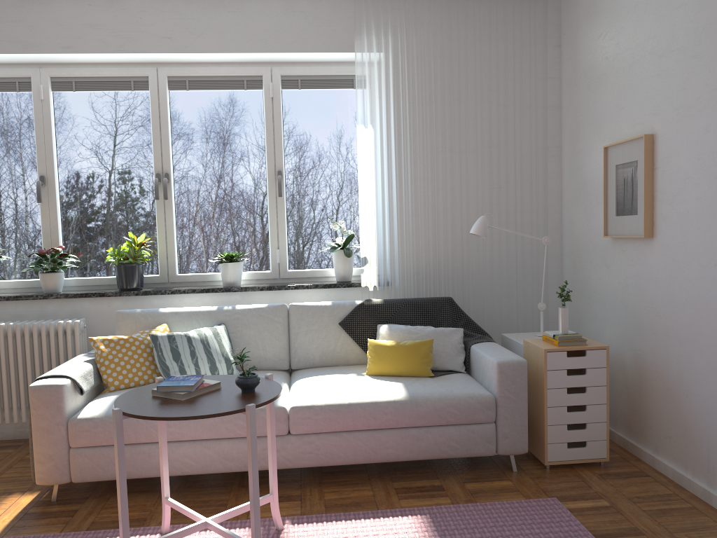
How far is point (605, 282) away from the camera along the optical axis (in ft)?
12.2

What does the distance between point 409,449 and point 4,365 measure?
253 cm

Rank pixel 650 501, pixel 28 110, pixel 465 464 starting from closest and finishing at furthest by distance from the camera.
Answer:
pixel 650 501
pixel 465 464
pixel 28 110

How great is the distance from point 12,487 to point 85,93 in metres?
2.52

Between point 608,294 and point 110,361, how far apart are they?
2.86 m

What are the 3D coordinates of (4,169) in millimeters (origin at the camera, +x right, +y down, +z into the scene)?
(-2373, -737, 4163)

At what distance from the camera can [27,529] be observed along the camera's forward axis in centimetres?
275

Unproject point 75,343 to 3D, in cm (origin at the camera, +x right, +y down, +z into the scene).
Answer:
(-174, 39, 382)

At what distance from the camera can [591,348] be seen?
10.5 feet

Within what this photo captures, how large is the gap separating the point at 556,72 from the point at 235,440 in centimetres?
315

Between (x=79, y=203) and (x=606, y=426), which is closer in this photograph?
(x=606, y=426)

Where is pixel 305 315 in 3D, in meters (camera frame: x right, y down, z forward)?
(-0.32, 0.22, 3.81)

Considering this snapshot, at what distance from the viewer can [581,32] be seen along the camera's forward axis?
12.8ft

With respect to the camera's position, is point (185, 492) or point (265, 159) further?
point (265, 159)

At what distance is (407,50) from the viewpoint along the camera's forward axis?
4052 mm

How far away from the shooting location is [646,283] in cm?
327

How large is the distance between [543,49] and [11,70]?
3503 millimetres

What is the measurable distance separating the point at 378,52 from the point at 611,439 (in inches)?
110

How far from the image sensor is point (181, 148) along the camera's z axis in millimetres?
4258

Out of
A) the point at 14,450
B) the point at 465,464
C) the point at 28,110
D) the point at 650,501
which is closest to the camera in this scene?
the point at 650,501

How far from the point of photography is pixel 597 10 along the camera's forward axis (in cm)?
368

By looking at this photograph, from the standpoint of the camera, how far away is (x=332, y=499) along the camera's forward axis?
2970 millimetres

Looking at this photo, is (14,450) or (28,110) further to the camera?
(28,110)
